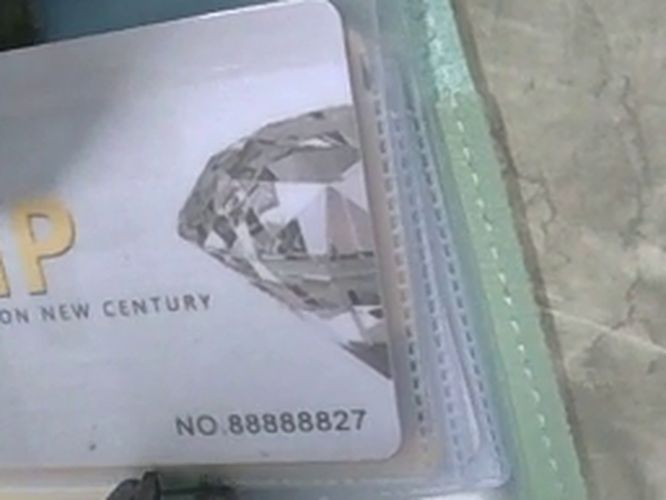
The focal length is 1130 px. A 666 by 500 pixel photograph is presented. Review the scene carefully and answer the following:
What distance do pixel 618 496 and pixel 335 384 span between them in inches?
1.50

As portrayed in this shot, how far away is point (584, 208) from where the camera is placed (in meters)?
0.133

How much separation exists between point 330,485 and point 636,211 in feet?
0.163

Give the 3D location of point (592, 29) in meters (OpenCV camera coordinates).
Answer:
(0.027, -0.023, 0.128)

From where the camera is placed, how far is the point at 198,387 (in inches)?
5.42

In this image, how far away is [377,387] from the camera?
0.133 m

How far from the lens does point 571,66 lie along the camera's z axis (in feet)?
0.424

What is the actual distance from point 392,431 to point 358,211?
0.027m

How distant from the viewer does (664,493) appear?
5.47 inches

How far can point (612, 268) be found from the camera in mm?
134

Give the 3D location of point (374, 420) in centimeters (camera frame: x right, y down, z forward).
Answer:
(0.5, 2.1, 13.4)

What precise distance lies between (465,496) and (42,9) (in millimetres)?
80

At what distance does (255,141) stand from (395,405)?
35 millimetres

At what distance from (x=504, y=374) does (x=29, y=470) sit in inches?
2.52

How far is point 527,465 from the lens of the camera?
14.2cm

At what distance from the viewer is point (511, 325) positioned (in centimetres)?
13.8

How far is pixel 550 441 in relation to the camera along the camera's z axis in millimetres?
140

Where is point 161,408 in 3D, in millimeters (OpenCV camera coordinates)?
(-22, 20, 140)
